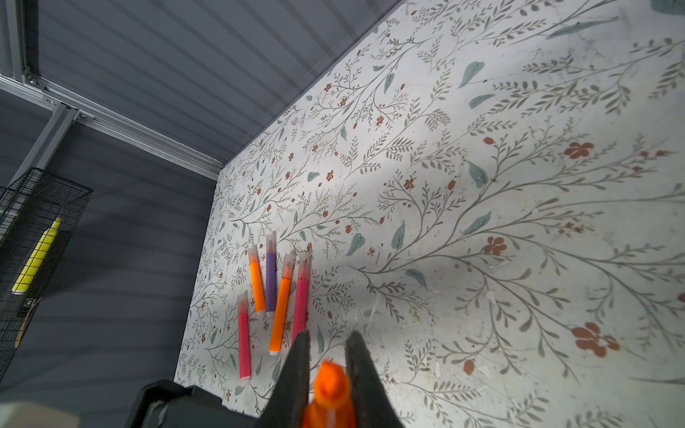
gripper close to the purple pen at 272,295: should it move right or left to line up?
left
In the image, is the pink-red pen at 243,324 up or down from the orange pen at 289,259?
down
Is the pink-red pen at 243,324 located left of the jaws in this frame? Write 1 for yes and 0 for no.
1
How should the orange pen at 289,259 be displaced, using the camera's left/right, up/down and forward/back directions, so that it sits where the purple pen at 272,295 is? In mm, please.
left 27 millimeters, then down 54 millimeters, then forward 2 millimeters
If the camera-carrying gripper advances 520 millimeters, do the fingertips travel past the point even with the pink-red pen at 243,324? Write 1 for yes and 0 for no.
1
